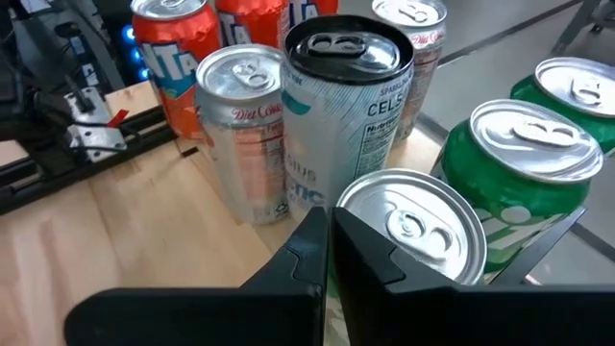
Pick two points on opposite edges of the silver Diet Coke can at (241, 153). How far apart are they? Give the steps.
True size ≈ 12.8 cm
Edge pixels: (237, 46), (244, 221)
Size in pixels = sqrt((244 - 237)^2 + (221 - 46)^2) = 175 px
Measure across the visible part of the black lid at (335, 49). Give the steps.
True size ≈ 5.3 cm
Edge pixels: (284, 49), (412, 49)
Size in pixels = 412 - 284 = 128 px
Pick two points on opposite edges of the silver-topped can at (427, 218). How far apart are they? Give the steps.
True size ≈ 5.2 cm
Edge pixels: (365, 176), (485, 258)
Size in pixels = sqrt((485 - 365)^2 + (258 - 176)^2) = 145 px
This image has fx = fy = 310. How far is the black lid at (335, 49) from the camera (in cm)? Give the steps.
Depth = focal length * true size / size in pixels = 310 * 5.3 / 128 = 12.8 cm
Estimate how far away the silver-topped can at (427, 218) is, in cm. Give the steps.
Depth = focal length * true size / size in pixels = 310 * 5.2 / 145 = 11.1 cm
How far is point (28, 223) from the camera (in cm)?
40.7
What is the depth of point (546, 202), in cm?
13.4
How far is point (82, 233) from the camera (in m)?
0.400
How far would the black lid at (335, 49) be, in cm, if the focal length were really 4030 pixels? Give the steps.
Depth = focal length * true size / size in pixels = 4030 * 5.3 / 128 = 166.9 cm
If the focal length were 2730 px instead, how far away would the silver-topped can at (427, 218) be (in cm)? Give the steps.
Depth = focal length * true size / size in pixels = 2730 * 5.2 / 145 = 97.9 cm
